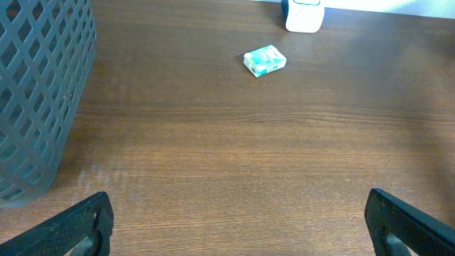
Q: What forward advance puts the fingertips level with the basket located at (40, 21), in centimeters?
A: The axial distance from the jaws to the basket located at (40, 21) is 22.2 cm.
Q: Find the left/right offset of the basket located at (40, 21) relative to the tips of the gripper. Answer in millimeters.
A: To line the gripper up with the basket located at (40, 21), it needs to move 218 mm to the left.
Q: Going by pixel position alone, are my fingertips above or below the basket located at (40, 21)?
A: In the picture, the fingertips are below the basket located at (40, 21).
